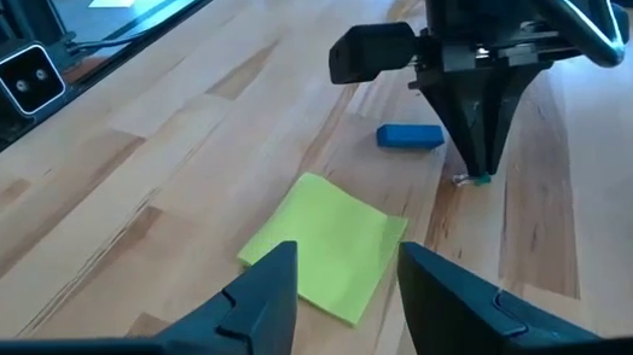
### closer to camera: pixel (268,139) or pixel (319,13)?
pixel (268,139)

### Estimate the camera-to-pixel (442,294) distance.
7.7 cm

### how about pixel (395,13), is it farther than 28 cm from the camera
yep

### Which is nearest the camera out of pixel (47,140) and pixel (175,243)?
pixel (175,243)

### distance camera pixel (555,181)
27.1 cm

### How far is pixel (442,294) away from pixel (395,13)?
44.1 cm

